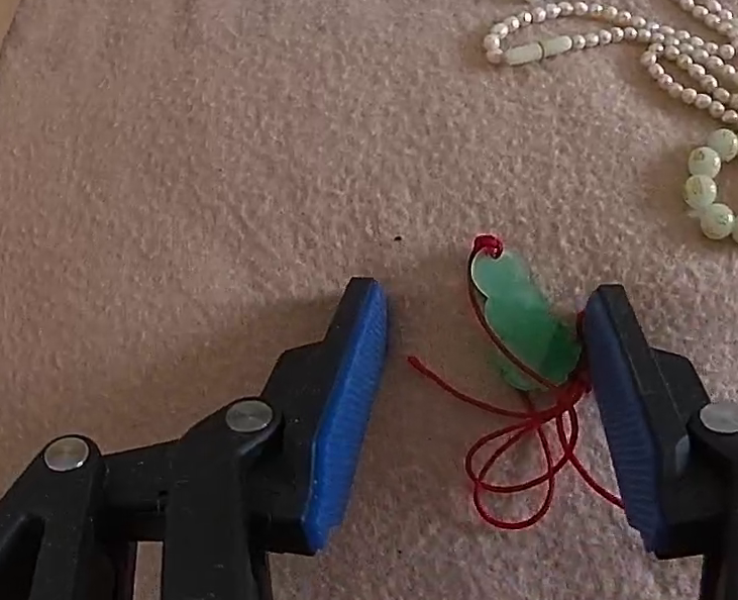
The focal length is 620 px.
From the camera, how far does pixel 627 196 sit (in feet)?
0.418

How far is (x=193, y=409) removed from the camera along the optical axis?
122mm

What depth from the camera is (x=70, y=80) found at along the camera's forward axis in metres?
0.153

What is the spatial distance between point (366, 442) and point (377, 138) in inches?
2.63

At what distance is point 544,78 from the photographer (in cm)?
13.9

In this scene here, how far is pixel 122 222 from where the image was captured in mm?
137

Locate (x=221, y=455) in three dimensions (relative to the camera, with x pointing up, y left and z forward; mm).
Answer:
(-21, 20, 80)

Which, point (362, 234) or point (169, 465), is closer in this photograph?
point (169, 465)

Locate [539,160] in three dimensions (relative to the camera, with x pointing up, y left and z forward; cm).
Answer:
(3.1, -3.8, 13.2)

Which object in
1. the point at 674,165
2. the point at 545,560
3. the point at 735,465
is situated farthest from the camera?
the point at 674,165

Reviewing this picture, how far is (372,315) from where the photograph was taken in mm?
113

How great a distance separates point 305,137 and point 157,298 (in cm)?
5.0

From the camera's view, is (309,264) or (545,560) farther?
(309,264)

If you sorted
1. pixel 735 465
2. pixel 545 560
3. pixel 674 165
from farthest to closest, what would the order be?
pixel 674 165
pixel 545 560
pixel 735 465

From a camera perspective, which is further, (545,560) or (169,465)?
(545,560)

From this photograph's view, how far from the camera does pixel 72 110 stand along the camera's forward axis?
0.149 m

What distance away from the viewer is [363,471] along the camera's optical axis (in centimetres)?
11.6

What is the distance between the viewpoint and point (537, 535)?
0.358ft

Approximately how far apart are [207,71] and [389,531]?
0.379 feet

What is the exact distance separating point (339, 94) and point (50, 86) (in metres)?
0.086

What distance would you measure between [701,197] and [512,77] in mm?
54

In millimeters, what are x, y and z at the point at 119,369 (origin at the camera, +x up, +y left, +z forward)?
(-17, 53, 126)

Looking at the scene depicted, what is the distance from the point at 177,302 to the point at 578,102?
0.103 m
